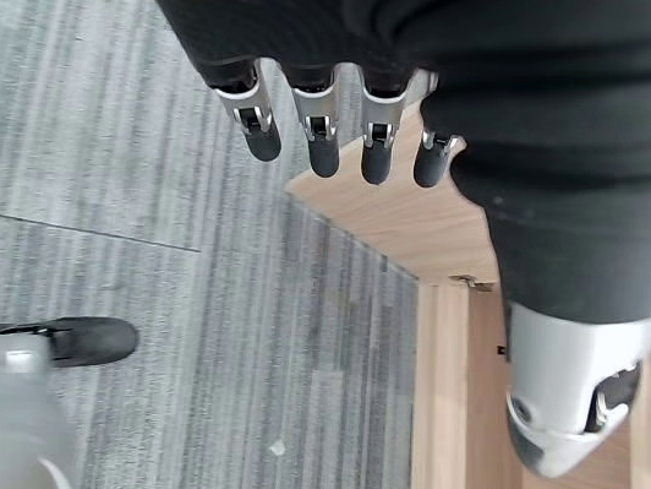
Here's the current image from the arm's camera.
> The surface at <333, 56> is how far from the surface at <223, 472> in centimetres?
69.3 cm
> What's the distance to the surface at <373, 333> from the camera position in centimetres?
81.5 cm
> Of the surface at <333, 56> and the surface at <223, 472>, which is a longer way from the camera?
The surface at <223, 472>
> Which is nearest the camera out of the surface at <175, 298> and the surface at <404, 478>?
The surface at <175, 298>
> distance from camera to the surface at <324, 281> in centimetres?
76.0 cm
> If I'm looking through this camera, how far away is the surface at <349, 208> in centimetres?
67.8 cm
